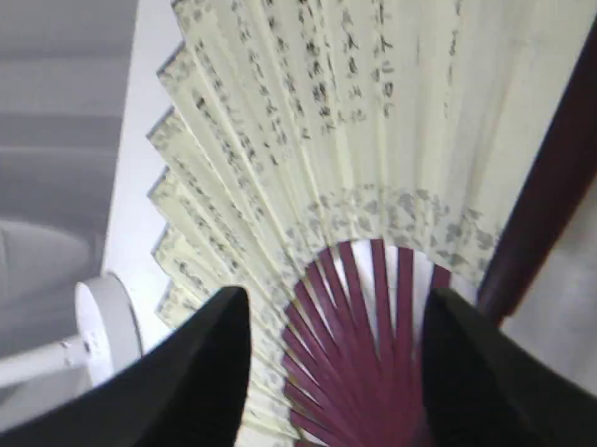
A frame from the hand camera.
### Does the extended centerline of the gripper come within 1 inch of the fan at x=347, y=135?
Yes

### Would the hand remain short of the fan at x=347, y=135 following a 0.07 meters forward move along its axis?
Yes

